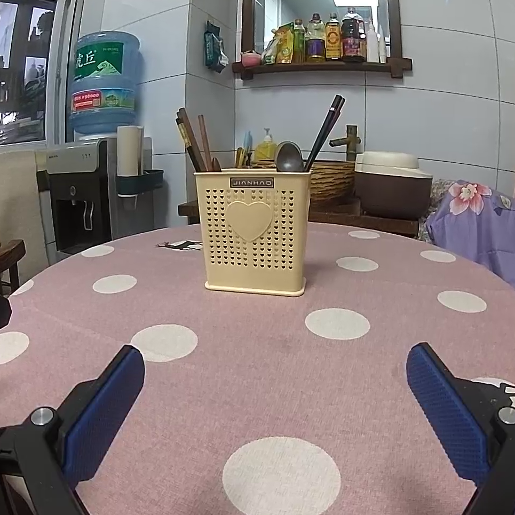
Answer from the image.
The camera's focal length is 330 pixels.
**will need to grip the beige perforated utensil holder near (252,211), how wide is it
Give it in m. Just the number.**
0.131

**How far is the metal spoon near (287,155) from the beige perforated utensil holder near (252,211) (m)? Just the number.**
0.089

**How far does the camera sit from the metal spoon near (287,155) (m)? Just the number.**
0.408

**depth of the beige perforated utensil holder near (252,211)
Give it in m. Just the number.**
0.388

